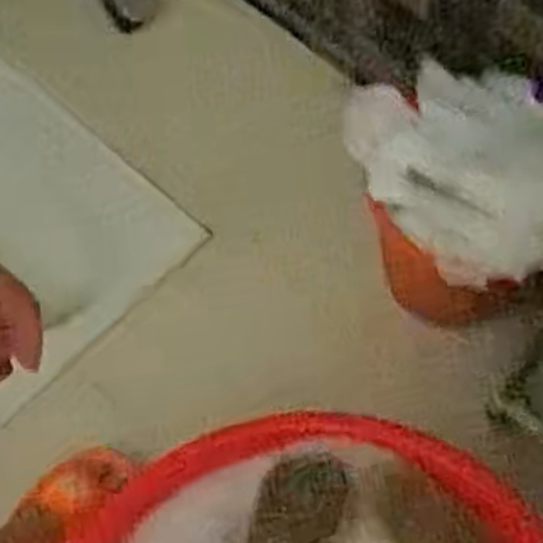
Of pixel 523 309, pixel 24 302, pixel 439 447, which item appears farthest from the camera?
pixel 523 309

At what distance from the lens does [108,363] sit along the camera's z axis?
138.3 cm

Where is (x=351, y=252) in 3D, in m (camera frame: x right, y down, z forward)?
(0.112, -0.025, 1.354)

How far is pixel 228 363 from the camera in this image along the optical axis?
1370 millimetres

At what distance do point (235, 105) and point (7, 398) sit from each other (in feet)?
1.763

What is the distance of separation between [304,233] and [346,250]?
0.065 meters

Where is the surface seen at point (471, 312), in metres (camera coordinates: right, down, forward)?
(0.268, 0.057, 1.295)

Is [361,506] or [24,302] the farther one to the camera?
[361,506]

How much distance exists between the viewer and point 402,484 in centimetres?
101.3

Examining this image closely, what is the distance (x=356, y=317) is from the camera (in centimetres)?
134.5

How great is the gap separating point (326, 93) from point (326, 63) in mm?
44

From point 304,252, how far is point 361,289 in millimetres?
98

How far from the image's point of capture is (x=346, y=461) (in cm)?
103.0

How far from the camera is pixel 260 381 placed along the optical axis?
1355mm

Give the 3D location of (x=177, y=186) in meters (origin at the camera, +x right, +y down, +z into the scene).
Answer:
(-0.138, -0.123, 1.437)

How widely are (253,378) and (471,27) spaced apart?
1.788ft

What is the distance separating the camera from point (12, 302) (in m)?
0.484

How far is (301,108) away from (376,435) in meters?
0.547

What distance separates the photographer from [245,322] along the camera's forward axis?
1.378 m

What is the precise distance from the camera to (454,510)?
99.6 cm

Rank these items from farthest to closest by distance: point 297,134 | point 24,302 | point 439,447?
point 297,134 > point 439,447 > point 24,302

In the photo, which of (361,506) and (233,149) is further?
(233,149)

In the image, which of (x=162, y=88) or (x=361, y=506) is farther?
(x=162, y=88)
